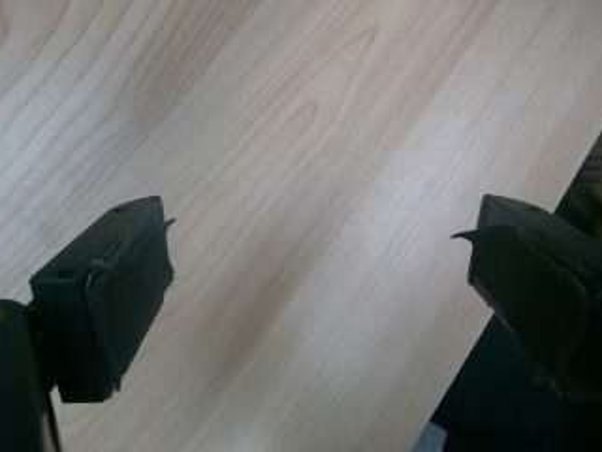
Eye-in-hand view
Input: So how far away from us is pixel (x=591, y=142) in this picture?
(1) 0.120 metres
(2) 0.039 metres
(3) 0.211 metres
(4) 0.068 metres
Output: 3
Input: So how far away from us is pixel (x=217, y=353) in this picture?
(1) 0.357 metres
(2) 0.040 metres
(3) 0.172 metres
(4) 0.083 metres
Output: 3
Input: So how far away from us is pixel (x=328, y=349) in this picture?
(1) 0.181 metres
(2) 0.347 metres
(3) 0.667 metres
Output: 1
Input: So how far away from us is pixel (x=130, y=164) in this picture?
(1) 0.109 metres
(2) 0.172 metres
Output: 2
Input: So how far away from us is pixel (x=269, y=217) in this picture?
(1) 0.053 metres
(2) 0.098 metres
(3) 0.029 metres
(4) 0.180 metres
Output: 4
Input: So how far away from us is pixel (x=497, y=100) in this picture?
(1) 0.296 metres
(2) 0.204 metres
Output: 2
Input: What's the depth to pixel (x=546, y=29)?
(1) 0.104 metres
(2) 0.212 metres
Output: 2
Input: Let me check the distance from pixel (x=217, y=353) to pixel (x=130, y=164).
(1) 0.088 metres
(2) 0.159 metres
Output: 1
